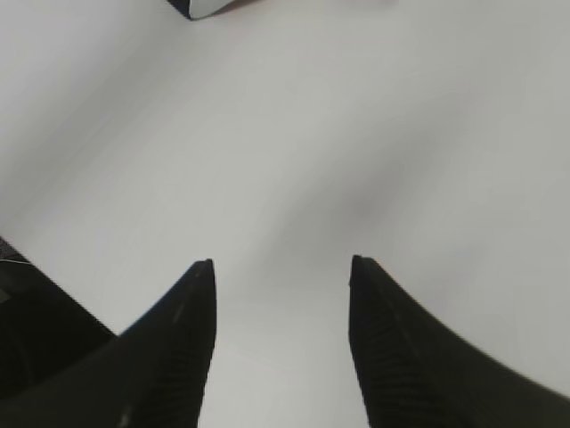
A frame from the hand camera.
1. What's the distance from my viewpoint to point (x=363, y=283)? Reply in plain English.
The depth is 10.3 cm.
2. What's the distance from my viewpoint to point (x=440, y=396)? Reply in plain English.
The depth is 6.2 cm.
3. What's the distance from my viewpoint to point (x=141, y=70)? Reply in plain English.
The depth is 30.4 cm.
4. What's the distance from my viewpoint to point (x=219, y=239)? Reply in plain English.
The depth is 28.6 cm.
